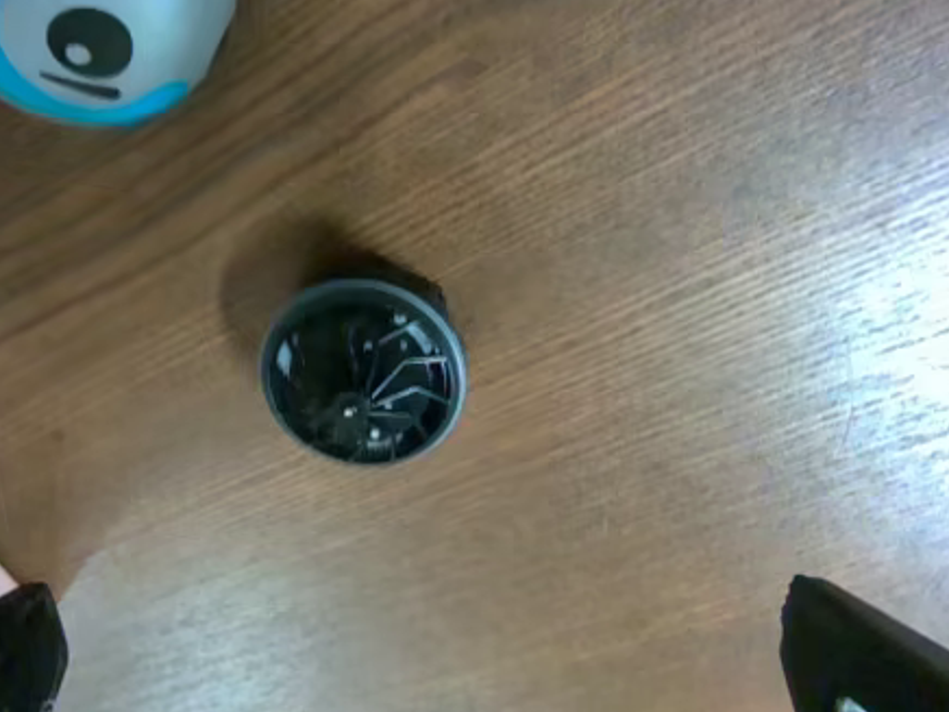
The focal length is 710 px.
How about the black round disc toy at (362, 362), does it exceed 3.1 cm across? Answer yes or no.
yes
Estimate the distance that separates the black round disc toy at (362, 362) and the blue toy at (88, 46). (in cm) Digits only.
9
